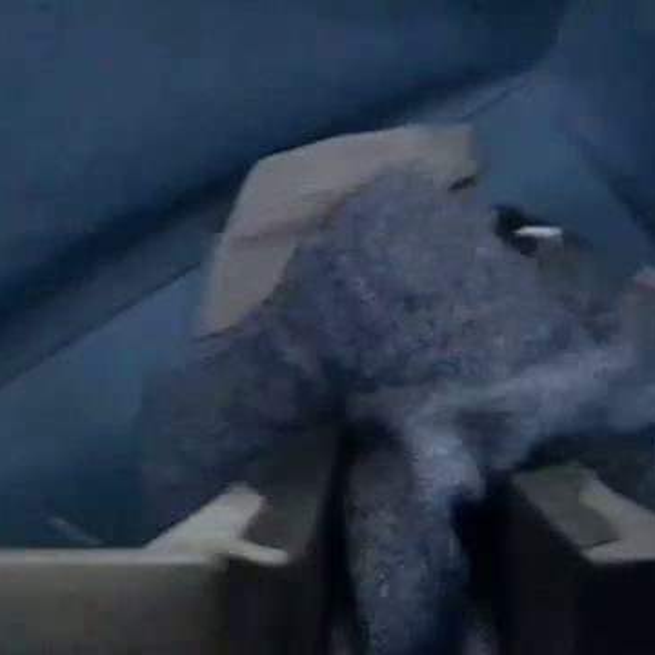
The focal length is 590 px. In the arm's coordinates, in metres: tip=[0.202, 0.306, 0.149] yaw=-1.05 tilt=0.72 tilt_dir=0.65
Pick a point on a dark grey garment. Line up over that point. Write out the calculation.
Dark grey garment: pixel (437, 390)
Spot straight below the gripper: (404, 435)
Error right in the picture ≈ 0.006 m
Error up in the picture ≈ 0.002 m
Picture right, in the arm's axes = (cos(yaw), sin(yaw)) = (cos(-1.05), sin(-1.05)) = (0.498, -0.867)
Picture up, in the arm's axes = (-sin(yaw), cos(yaw)) = (0.867, 0.498)
Move = error right × picture right + error up × picture up = 0.006 × (0.498, -0.867) + 0.002 × (0.867, 0.498) = (0.005, -0.004) m
Target = tip + move = (0.202, 0.306) + (0.005, -0.004) = (0.207, 0.302) m
Length of the move = √(0.005² + (-0.004)²) = 0.006 m
Lined up to begin with (within 0.02 m)? 0.006 < 0.02, so yes
